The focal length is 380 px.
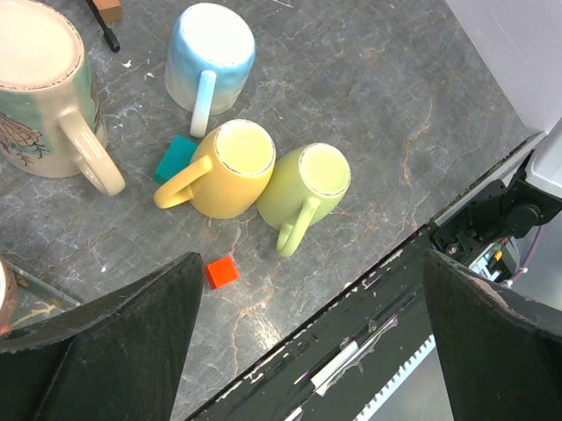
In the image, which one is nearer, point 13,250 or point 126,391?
point 126,391

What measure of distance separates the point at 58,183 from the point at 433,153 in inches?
19.41

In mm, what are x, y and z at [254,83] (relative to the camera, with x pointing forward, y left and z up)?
(490, 33, 162)

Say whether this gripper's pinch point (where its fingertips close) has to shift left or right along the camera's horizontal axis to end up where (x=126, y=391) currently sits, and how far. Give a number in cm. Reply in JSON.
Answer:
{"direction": "left", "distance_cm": 4.8}

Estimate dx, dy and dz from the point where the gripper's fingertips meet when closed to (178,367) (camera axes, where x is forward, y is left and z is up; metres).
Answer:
(-0.022, 0.045, -0.032)

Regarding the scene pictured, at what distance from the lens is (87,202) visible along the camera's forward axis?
0.384 metres

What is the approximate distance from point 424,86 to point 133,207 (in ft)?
1.589

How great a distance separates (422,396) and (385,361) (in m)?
0.071

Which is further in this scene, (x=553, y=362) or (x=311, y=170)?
(x=311, y=170)

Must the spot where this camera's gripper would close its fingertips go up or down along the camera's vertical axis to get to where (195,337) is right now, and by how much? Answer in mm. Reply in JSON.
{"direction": "down", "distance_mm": 107}

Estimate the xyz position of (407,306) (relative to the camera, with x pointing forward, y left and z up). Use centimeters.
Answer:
(47.7, -16.3, -12.4)

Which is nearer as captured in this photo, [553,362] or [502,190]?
[553,362]

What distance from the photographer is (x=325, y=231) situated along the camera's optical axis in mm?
468

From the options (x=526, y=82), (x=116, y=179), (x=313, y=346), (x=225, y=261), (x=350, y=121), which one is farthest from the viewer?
(x=526, y=82)

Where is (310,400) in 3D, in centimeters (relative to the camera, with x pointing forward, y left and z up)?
(40.2, -3.2, -20.3)

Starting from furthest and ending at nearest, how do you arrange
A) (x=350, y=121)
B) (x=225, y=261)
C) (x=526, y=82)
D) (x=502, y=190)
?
(x=526, y=82) > (x=502, y=190) > (x=350, y=121) > (x=225, y=261)

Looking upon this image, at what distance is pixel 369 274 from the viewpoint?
480 millimetres

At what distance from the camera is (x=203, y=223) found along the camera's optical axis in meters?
0.418

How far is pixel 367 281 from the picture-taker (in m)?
0.469

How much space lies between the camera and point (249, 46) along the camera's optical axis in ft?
1.292

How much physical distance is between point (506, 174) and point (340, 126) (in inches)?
13.09

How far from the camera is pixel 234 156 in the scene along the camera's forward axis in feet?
1.112

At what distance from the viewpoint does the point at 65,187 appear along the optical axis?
38.1 centimetres

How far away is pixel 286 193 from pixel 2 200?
255mm

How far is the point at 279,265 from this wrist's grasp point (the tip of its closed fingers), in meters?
0.290

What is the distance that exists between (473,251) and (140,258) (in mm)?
442

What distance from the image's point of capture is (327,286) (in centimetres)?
44.9
